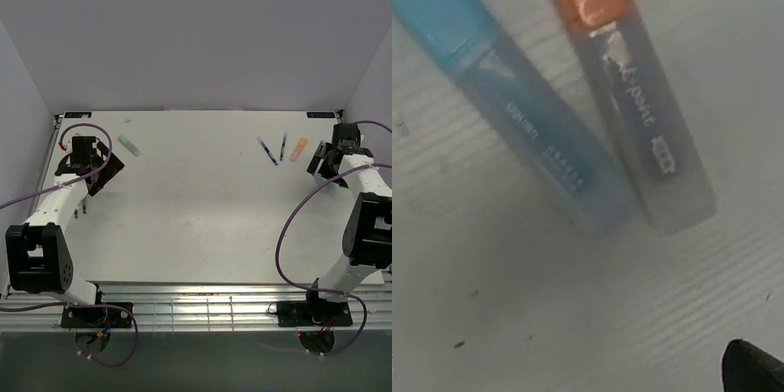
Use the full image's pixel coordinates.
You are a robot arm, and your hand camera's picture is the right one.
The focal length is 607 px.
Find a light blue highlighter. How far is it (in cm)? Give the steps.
Pixel: (493, 76)
Edge pixels: (473, 103), (525, 57)
Apparent size = √((525 − 473)² + (103 − 57)²) = 69 px
Physical size ≈ 2.3 cm
Distance = focal length × physical size / apparent size = 607 × 2.3 / 69 = 20.2 cm
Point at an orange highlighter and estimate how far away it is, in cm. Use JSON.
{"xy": [616, 68], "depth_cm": 19.9}
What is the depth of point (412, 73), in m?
0.210
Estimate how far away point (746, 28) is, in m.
0.208
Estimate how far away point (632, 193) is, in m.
0.215
